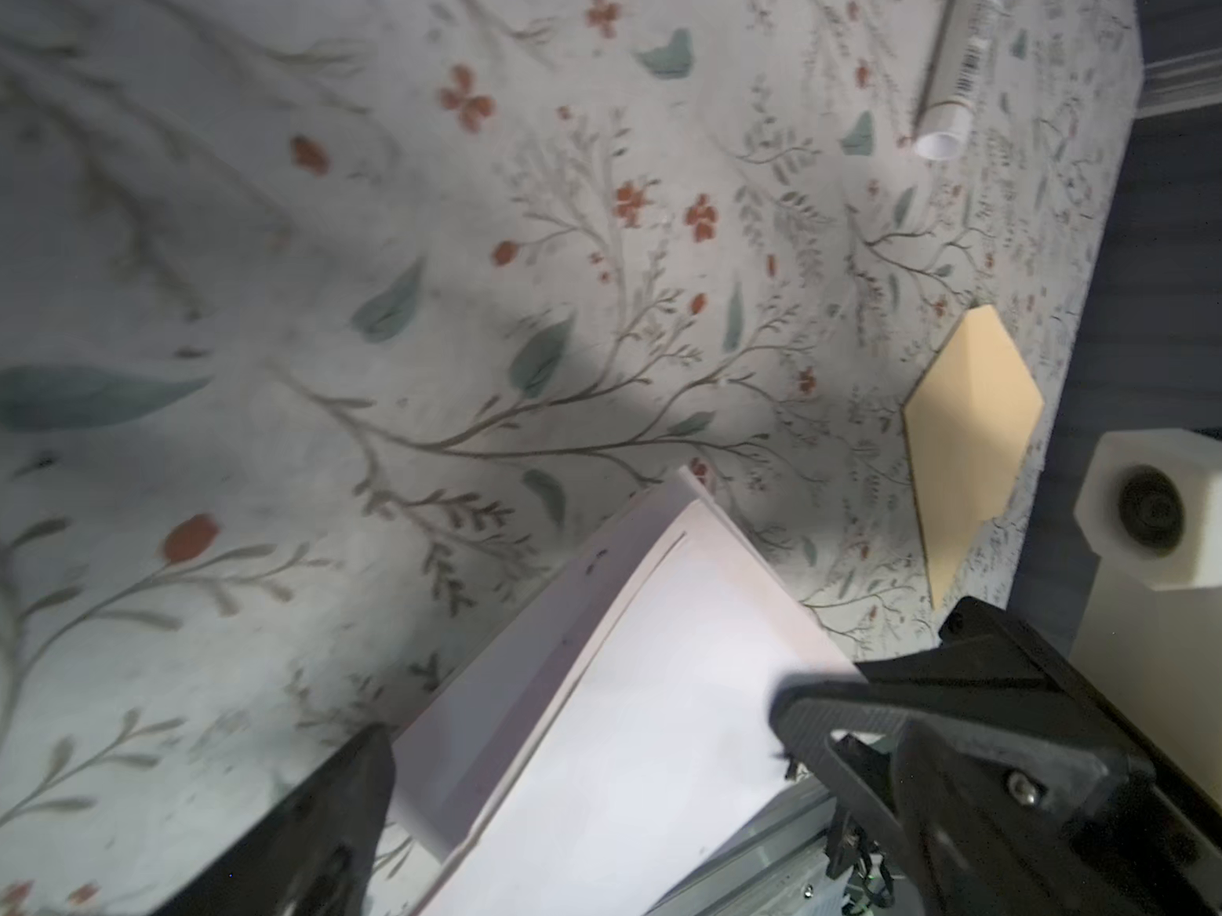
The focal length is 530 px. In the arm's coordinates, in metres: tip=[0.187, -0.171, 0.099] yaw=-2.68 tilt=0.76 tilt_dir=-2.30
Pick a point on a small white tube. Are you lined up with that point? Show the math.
Small white tube: pixel (968, 50)
Spot straight below the gripper: (440, 583)
Gap right in the image ~ 0.284 m
Gap up in the image ~ 0.206 m
Image right, in the arm's axes = (cos(yaw), sin(yaw)) = (cos(-2.68), sin(-2.68)) = (-0.895, -0.445)
Image up, in the arm's axes = (-sin(yaw), cos(yaw)) = (0.445, -0.895)
Move = gap right * image right + gap up * image up = 0.284 * (-0.895, -0.445) + 0.206 * (0.445, -0.895) = (-0.163, -0.311) m
Target = tip + move = (0.187, -0.171) + (-0.163, -0.311) = (0.024, -0.482) m
Length of the move = sqrt((-0.163)**2 + (-0.311)**2) = 0.351 m
Lined up (within 0.02 m)? 0.351 >= 0.02, so no
